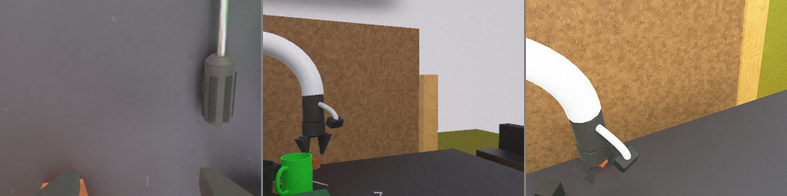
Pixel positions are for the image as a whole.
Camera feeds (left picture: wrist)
- distance from camera to the screwdriver near 219,74 (mm): 147
- distance from camera to point 161,109 (mm): 176
- distance from camera to point 134,151 (mm): 191
- distance from camera to point 251,129 (mm): 181
- distance from camera to point 30,99 (mm): 175
- distance from camera to point 234,45 (mm): 158
- depth to point 147,12 (mm): 151
- point 71,117 depth estimate (mm): 180
